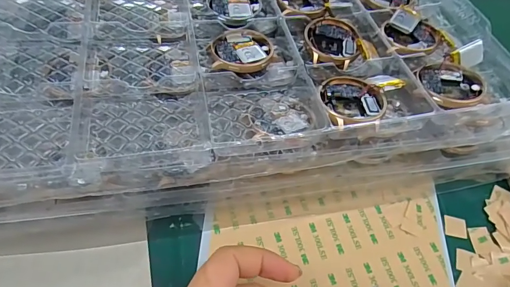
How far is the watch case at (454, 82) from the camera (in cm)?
25.8
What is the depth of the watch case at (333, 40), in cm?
28.4
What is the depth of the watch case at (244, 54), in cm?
27.2
